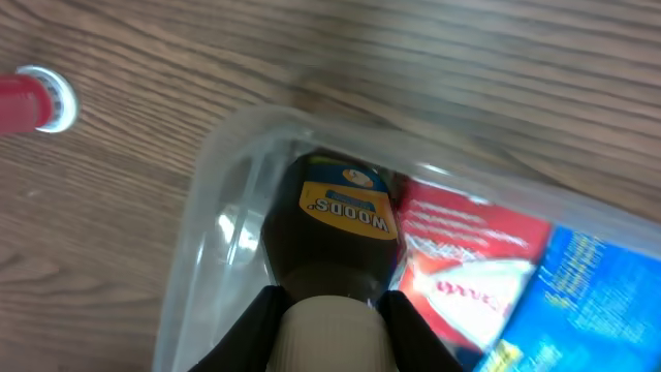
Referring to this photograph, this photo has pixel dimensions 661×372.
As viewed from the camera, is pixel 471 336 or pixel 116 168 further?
pixel 116 168

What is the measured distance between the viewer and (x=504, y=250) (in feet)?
0.51

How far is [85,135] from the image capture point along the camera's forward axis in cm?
18.8

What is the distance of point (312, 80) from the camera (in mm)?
169

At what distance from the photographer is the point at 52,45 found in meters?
0.17

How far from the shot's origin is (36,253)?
21.7 centimetres

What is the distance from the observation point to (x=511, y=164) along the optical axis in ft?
0.57

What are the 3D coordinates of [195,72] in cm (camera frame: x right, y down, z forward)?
(-7.0, -5.9, 17.2)

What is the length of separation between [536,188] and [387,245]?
0.376 ft

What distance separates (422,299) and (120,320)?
0.20 metres

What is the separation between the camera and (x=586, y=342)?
162mm

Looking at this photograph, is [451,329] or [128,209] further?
[128,209]

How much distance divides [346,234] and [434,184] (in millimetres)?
60

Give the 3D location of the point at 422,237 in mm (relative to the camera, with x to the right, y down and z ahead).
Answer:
(41, 23, 153)

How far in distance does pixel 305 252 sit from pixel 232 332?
0.04m

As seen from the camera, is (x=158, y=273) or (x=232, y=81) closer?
(x=232, y=81)

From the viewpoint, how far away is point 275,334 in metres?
0.08
